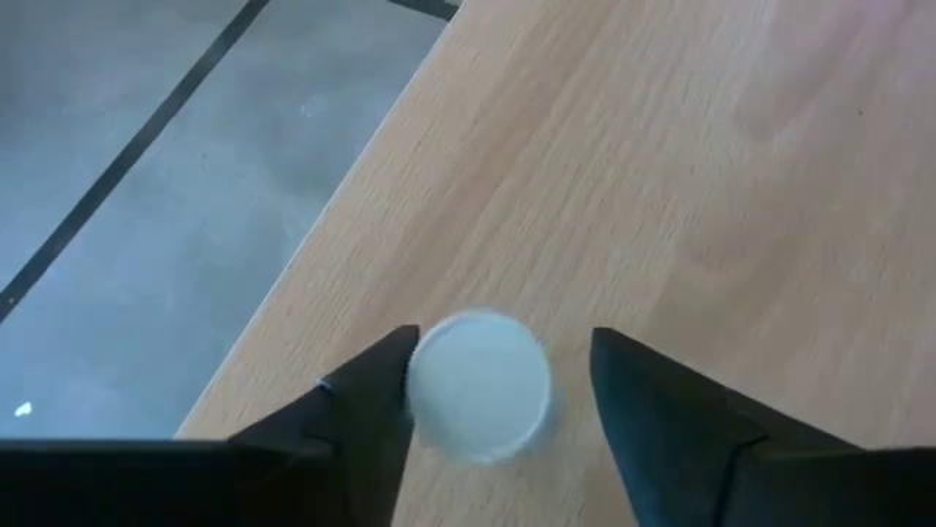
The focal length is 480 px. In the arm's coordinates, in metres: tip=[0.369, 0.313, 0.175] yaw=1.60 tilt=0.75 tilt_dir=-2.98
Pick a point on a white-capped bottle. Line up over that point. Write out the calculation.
White-capped bottle: at (478, 384)
Where the gripper would land: (515, 350)
Gap right in the picture ≈ -0.005 m
Gap up in the picture ≈ -0.011 m
Picture right, in the arm's axes = (cos(yaw), sin(yaw)) = (cos(1.60), sin(1.60)) = (-0.029, 1.000)
Picture up, in the arm's axes = (-sin(yaw), cos(yaw)) = (-1.000, -0.029)
Move = gap right × picture right + gap up × picture up = -0.005 × (-0.029, 1.000) + (-0.011) × (-1.000, -0.029) = (0.011, -0.005) m
New position = tip + move = (0.369, 0.313) + (0.011, -0.005) = (0.380, 0.308) m
Distance to move = √(0.011² + (-0.005)²) = 0.012 m
Lined up already (within 0.02 m)? 0.012 < 0.02, so yes
